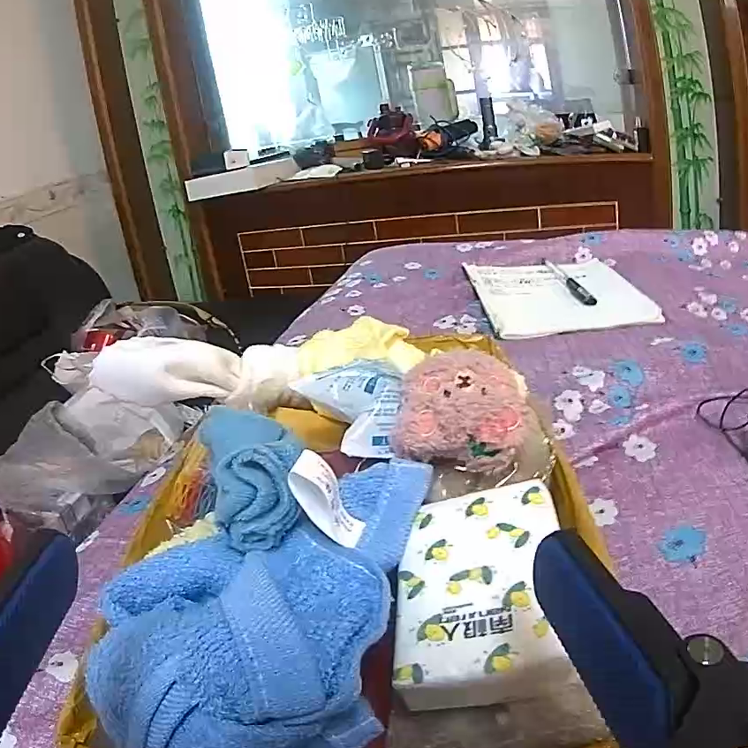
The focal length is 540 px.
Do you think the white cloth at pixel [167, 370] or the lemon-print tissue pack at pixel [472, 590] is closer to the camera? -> The lemon-print tissue pack.
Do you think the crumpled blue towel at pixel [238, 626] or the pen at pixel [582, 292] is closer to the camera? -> The crumpled blue towel.
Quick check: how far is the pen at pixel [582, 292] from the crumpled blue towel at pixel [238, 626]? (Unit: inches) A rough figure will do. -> 19 in.
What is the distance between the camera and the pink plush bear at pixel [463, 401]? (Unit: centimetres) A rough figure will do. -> 21 cm.
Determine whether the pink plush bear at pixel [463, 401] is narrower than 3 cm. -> No.
